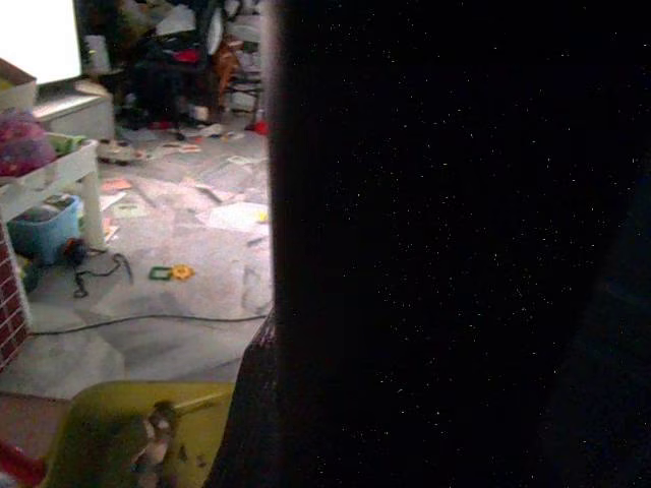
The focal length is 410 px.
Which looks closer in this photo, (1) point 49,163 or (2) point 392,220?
(2) point 392,220

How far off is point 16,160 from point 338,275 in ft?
4.004

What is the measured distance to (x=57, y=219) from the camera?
1.290 meters

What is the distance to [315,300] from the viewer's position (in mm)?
64

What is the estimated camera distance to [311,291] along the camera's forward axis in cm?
6.3

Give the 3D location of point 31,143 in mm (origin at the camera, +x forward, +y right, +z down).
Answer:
(1029, -732, -239)

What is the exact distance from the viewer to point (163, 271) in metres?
1.388

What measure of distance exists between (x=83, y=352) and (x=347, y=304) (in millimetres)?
1189

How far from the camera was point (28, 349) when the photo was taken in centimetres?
102.5

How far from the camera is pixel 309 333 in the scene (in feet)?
0.214

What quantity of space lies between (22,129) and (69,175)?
192mm

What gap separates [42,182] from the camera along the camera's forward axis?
1.065m

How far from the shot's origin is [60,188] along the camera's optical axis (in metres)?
1.147

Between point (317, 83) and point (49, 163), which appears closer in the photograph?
point (317, 83)

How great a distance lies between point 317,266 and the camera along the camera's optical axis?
0.205 feet

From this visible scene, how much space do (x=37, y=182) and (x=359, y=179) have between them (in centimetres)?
124.2

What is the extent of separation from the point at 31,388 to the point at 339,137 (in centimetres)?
115.0

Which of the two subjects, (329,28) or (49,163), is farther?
(49,163)

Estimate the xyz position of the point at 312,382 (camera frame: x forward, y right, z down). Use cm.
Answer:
(6.7, -0.2, 2.3)

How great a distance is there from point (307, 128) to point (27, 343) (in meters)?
1.266

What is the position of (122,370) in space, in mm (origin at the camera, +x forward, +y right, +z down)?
(1014, -497, 319)
